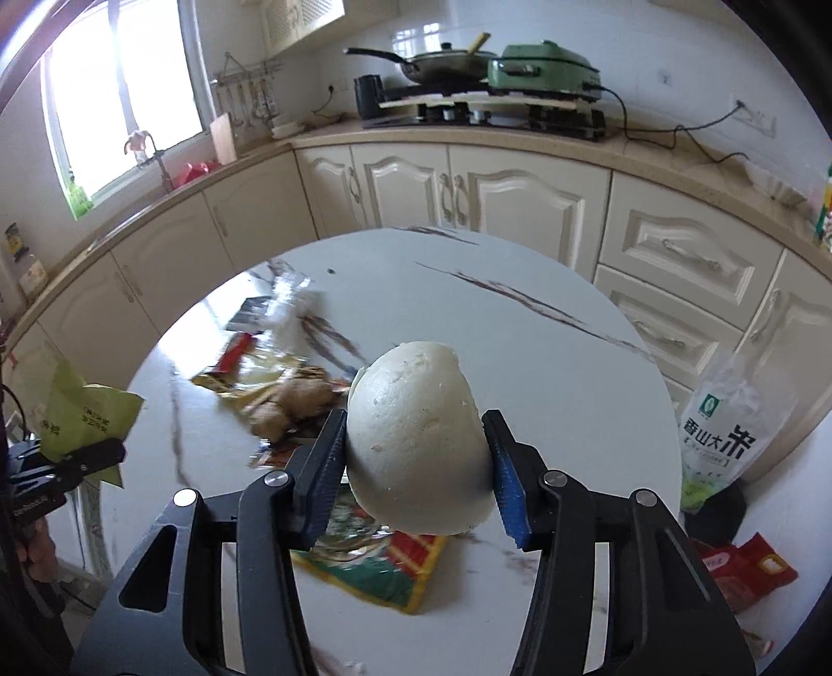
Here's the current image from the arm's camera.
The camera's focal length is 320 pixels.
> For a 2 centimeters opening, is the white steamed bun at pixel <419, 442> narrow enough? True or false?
False.
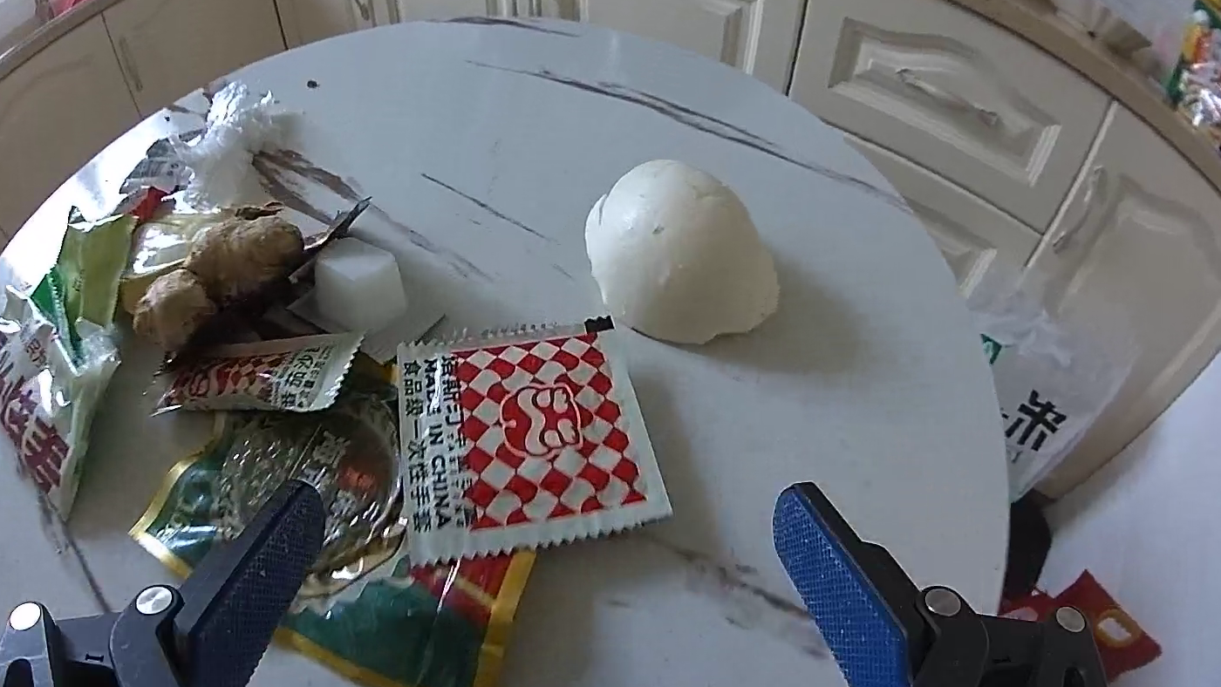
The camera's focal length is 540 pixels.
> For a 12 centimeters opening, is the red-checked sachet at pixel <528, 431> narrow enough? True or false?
True.
